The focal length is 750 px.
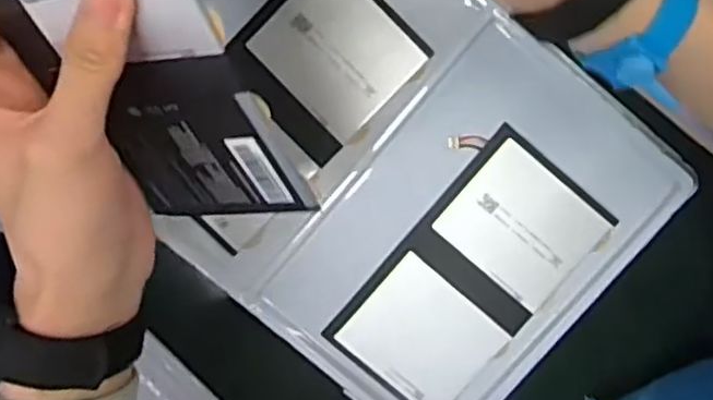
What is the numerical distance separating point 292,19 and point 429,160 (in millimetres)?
116

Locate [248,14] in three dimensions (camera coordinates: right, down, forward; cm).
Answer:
(-6.3, -11.0, 45.2)

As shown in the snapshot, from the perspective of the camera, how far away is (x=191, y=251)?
0.468 metres

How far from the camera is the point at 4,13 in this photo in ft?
0.978

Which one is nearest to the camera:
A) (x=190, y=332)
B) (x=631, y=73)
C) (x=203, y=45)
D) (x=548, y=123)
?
(x=203, y=45)

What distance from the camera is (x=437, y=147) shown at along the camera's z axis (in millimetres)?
450

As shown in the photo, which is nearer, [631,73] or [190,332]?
[631,73]

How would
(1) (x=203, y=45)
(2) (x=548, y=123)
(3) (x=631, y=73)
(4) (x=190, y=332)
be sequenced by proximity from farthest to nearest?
1. (4) (x=190, y=332)
2. (2) (x=548, y=123)
3. (3) (x=631, y=73)
4. (1) (x=203, y=45)

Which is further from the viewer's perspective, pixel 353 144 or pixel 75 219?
pixel 353 144

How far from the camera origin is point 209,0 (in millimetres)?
443

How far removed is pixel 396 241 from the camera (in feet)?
1.516

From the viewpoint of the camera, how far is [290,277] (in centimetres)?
47.1

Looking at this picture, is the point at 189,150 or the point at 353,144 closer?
the point at 189,150

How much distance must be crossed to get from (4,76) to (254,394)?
0.268 metres

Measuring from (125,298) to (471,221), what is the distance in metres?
0.211

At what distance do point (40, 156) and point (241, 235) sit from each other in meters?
0.200

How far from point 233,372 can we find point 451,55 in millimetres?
247

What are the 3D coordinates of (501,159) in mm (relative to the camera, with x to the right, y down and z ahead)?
(87, -24, 442)

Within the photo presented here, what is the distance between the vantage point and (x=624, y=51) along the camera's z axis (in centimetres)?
31.9

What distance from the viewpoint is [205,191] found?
14.22 inches

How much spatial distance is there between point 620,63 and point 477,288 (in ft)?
0.594

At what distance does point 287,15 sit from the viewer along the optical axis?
0.446 m

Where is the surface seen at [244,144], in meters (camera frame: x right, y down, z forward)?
(-0.048, -0.024, 0.330)
